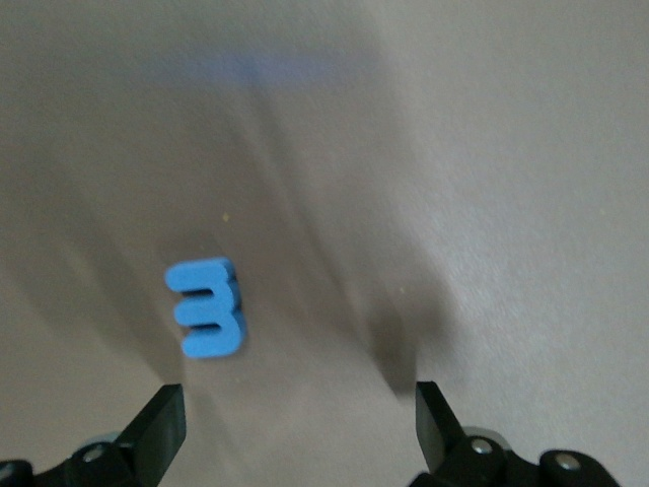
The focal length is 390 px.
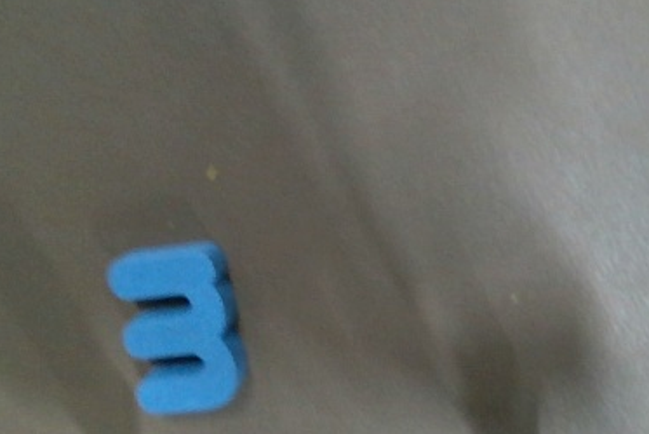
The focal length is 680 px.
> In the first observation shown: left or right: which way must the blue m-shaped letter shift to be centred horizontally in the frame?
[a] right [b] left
[a] right
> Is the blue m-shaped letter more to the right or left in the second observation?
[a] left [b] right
[a] left
